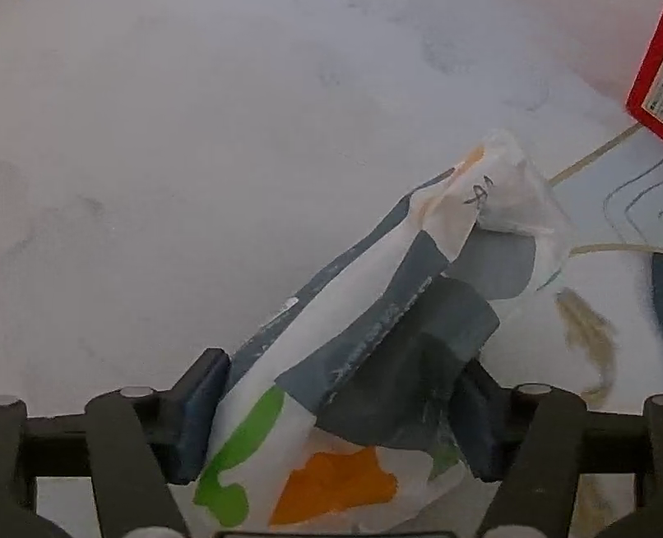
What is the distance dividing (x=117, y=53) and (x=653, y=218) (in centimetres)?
27.2

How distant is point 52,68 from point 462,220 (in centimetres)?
24.3

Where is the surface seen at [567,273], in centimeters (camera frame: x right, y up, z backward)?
(9.1, -0.3, -22.6)

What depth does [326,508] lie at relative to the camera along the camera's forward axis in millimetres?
118

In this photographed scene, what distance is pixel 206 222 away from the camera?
0.227 metres

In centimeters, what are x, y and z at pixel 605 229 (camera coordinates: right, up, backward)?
(11.6, 1.5, -24.3)

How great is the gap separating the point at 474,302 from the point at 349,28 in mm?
234

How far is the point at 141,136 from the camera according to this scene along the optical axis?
0.252m

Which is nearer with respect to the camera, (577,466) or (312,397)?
(577,466)

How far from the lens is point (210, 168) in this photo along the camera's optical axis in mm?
244

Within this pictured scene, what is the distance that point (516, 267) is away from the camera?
0.138 metres

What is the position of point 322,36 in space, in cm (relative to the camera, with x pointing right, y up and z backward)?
(-0.5, 12.3, -31.2)

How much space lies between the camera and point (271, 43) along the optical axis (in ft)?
0.995

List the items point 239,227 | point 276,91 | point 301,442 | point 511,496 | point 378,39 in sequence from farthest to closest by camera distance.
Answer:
point 378,39 → point 276,91 → point 239,227 → point 301,442 → point 511,496

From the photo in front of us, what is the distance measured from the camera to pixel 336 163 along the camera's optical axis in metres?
0.253

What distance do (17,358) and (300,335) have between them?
0.390 ft

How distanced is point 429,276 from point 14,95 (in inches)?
9.38

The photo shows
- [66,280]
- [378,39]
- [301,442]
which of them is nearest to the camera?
[301,442]

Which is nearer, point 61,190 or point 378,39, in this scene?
point 61,190

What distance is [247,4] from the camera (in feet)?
1.072

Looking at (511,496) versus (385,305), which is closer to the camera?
(511,496)

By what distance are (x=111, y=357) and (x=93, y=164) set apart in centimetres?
9.2

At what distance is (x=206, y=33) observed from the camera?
0.999 ft
